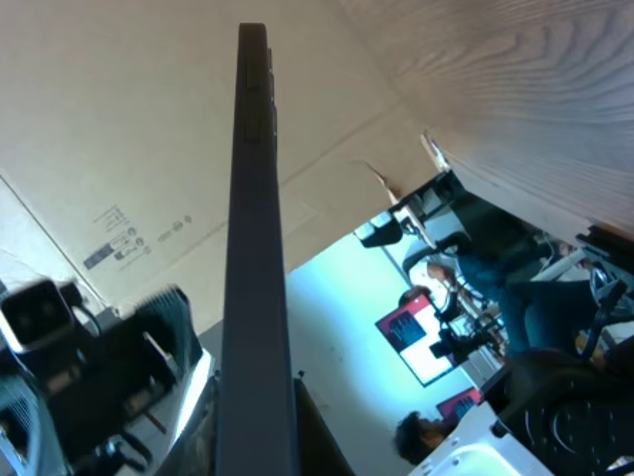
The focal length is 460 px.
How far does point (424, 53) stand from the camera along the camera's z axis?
21.76 inches

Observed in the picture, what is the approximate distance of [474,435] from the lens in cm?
33.1

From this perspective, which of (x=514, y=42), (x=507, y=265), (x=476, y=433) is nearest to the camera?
(x=476, y=433)

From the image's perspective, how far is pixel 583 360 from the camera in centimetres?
32.2

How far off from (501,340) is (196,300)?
1.888 m

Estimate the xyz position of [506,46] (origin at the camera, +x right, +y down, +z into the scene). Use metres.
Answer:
(0.148, -0.151, 0.377)

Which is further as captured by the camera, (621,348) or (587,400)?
(621,348)

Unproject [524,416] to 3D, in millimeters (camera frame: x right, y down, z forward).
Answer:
(132, 115, 313)

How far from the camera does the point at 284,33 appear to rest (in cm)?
76.7

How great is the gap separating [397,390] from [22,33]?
3766mm

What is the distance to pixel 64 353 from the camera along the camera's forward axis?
32.1 cm

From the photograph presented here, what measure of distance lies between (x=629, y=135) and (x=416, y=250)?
144.24 inches

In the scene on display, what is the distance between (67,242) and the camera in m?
0.802

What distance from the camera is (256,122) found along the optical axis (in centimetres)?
11.5

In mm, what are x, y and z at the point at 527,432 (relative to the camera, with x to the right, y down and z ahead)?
(134, 124, 312)

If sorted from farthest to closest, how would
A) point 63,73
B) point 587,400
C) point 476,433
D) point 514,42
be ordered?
1. point 63,73
2. point 514,42
3. point 476,433
4. point 587,400

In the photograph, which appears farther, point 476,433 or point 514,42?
point 514,42

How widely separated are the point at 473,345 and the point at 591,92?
7.515ft

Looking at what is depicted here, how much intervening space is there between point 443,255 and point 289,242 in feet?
10.498

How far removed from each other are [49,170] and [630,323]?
2.748ft

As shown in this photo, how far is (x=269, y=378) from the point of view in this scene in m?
0.071

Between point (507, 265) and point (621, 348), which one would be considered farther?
point (507, 265)

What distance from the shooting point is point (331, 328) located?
383.9 centimetres
